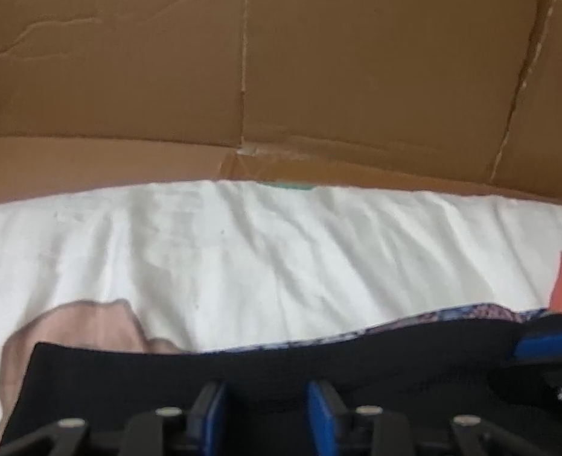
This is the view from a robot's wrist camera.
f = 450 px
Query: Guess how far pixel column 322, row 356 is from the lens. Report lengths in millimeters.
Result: 167
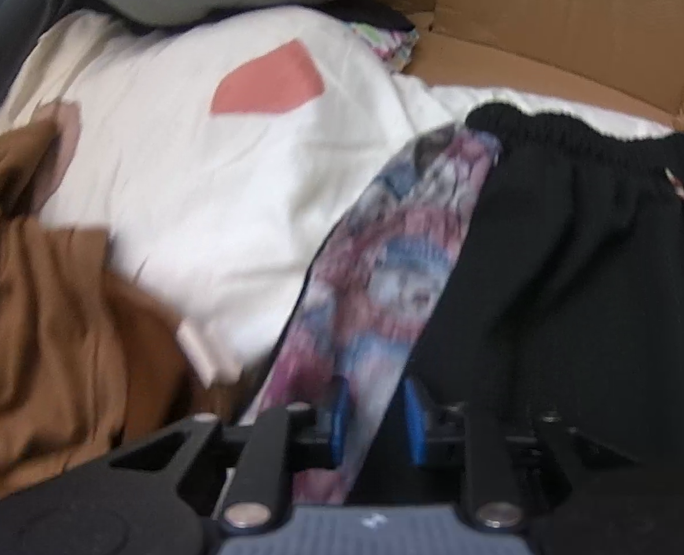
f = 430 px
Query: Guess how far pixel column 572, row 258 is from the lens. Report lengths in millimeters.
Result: 180
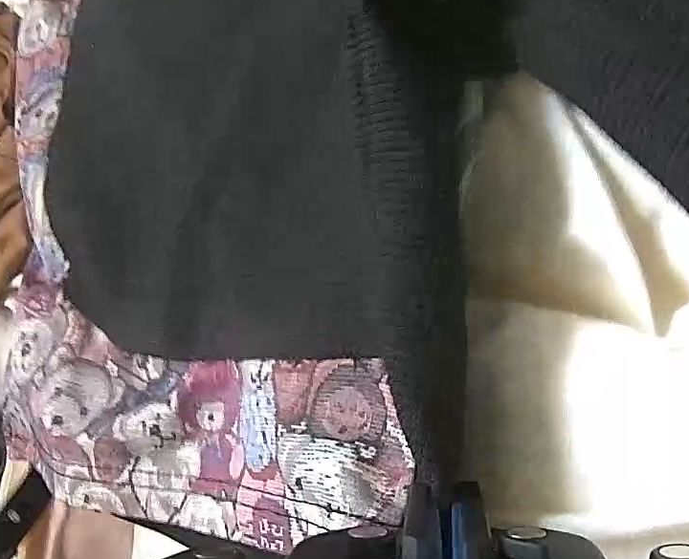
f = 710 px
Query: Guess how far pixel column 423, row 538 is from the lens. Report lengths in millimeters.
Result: 108
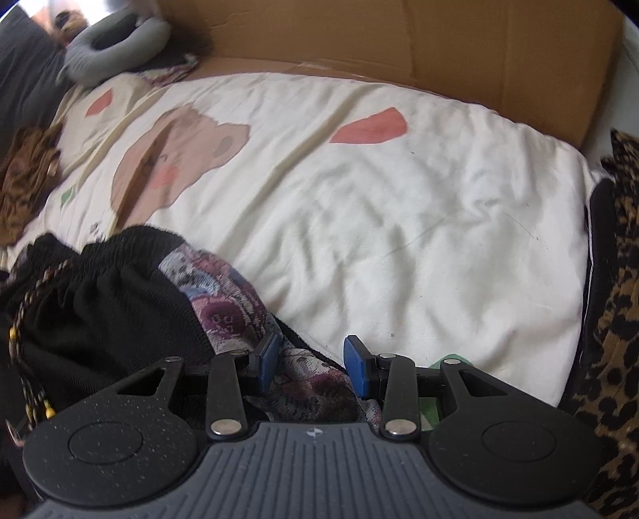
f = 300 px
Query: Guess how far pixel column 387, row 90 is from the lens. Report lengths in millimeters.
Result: 295
